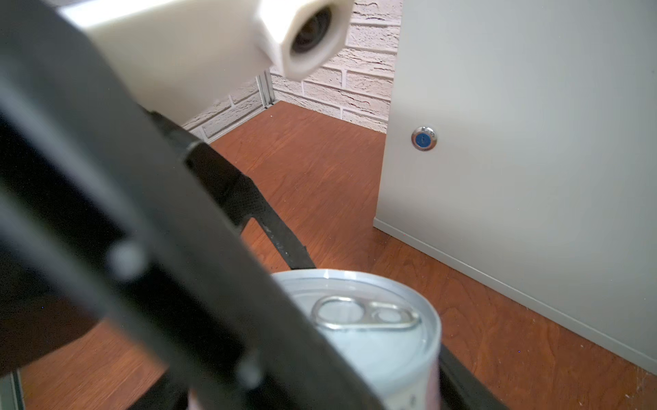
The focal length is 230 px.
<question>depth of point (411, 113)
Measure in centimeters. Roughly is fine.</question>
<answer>~24 centimeters</answer>
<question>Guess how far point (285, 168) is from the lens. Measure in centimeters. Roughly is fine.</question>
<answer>~52 centimeters</answer>
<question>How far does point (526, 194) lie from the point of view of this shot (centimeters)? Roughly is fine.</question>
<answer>~21 centimeters</answer>
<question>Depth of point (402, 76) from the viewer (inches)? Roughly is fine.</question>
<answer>~9 inches</answer>
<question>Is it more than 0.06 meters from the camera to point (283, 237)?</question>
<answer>Yep</answer>
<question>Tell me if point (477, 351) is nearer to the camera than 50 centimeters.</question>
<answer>Yep</answer>
